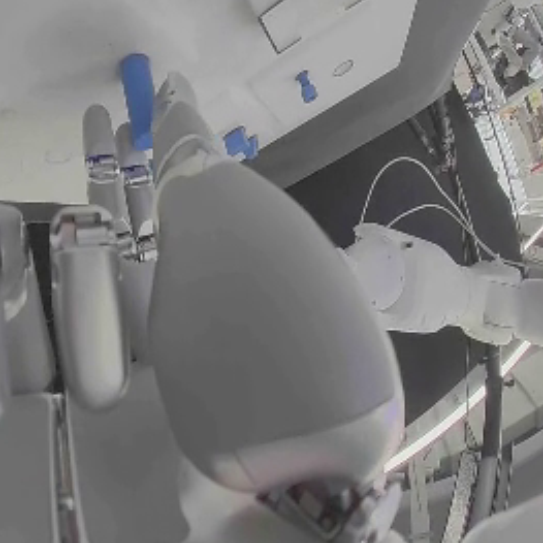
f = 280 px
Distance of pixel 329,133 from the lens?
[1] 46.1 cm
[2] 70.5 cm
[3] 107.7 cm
[1]

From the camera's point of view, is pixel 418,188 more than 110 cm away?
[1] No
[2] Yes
[1]

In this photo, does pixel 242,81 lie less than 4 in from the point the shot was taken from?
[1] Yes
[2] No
[2]

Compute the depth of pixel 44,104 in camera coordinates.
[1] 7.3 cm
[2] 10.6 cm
[2]

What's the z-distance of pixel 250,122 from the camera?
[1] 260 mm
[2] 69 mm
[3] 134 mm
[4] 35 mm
[1]

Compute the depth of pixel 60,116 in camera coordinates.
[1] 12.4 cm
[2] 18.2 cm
[1]

